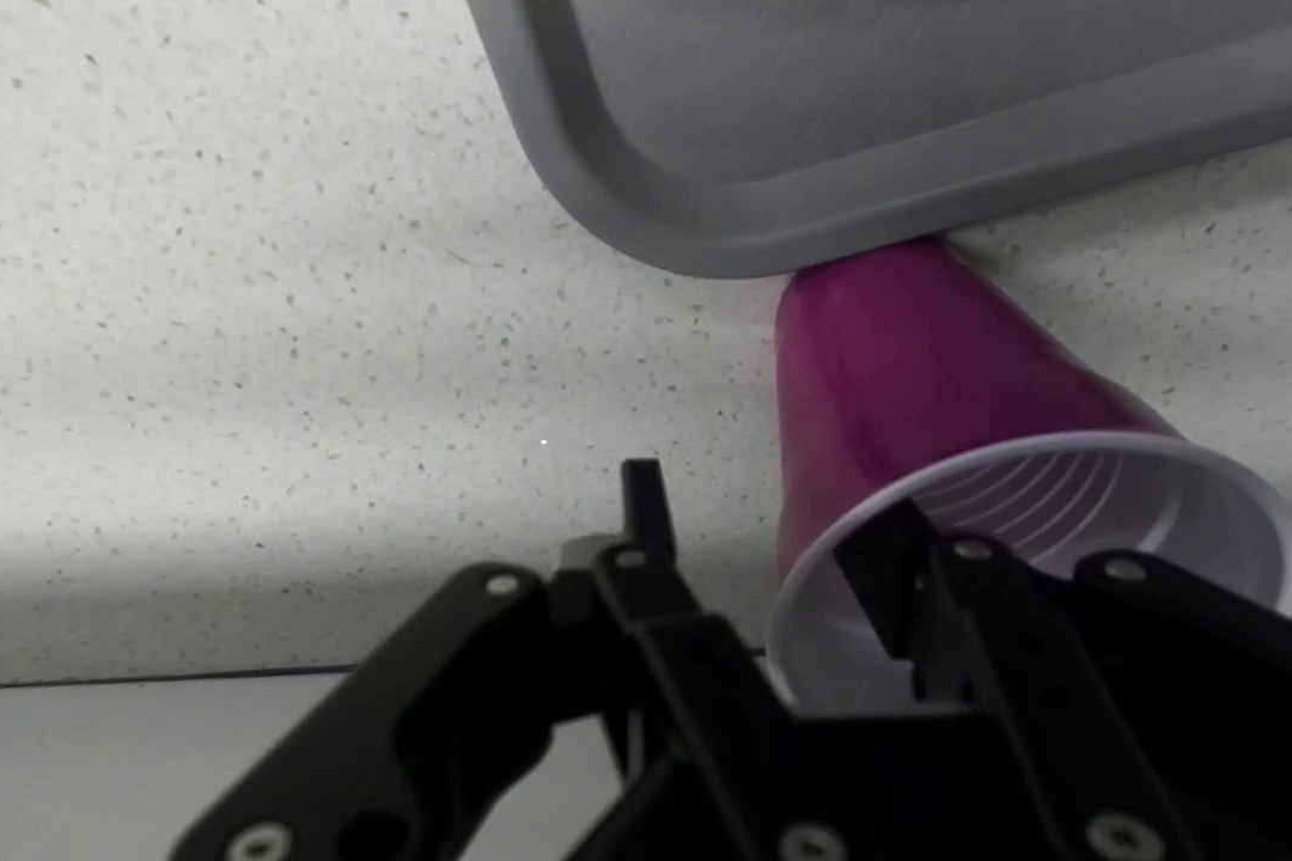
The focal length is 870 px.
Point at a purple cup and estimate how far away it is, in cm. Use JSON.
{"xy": [977, 444], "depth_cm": 13.7}
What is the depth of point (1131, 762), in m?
0.078
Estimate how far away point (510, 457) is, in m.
0.290
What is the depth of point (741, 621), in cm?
33.5
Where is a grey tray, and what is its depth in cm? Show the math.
Location: (760, 135)
Edge pixels: (520, 138), (1277, 138)
Size in pixels = 1277 - 520 = 757 px
Real size ≈ 17.9 cm
Depth = focal length · real size / size in pixels = 870 · 17.9 / 757 = 20.6 cm
